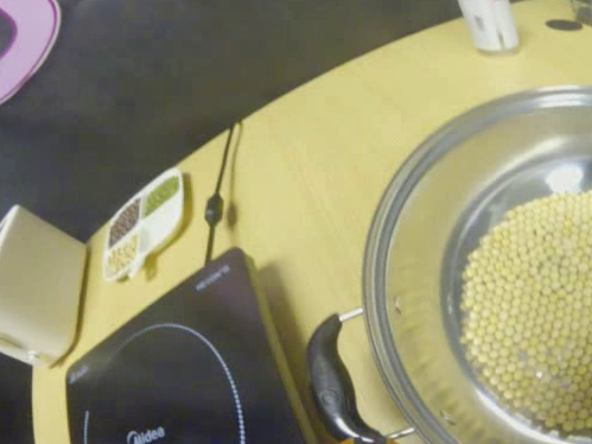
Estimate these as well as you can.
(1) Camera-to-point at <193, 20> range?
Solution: I'd say 17.3 in.
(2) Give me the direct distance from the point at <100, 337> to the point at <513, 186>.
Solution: Estimated: 18.8 in.
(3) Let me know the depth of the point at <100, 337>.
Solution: Roughly 16.4 in.
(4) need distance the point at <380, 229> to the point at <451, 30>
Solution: I get 18.8 in.
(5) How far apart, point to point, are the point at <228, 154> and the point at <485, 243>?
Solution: They're about 15.4 in apart.
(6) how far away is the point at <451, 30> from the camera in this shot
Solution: Around 19.4 in.
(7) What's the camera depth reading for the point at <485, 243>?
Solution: That's 9.6 in.
